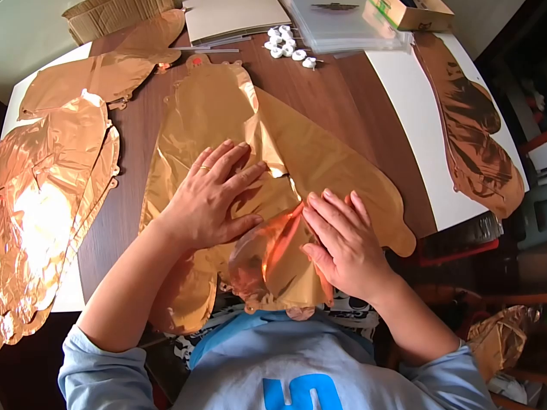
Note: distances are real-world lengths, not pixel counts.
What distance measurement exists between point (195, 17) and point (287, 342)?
61.5 centimetres

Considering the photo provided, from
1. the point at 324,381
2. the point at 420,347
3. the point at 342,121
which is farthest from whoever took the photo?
the point at 342,121

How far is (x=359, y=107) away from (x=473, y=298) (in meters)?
0.759

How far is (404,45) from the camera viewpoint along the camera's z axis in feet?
1.433

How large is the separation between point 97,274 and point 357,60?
559 millimetres

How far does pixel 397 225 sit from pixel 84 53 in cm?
71.3

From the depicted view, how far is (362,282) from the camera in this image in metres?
0.294

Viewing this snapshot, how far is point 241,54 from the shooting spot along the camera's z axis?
1.345 ft

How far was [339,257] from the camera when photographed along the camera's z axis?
0.299 m

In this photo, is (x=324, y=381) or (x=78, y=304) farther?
(x=78, y=304)

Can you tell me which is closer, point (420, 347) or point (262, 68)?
point (420, 347)

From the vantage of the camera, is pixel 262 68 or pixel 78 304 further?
pixel 262 68

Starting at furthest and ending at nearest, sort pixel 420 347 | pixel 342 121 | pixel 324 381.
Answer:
pixel 342 121
pixel 420 347
pixel 324 381

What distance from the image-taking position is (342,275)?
30.1cm

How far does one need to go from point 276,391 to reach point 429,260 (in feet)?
1.884

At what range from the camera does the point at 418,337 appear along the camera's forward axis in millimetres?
283

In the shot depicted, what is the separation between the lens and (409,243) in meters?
0.352

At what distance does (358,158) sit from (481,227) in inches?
22.69

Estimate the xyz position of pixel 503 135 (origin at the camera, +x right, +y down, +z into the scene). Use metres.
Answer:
(0.520, -0.153, 0.412)

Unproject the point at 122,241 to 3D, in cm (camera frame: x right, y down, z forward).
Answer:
(-21.4, 5.3, 33.1)

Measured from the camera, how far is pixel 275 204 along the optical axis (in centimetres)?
35.5

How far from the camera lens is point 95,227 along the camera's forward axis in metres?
0.333

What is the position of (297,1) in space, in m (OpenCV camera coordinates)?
(0.058, -0.441, 0.448)
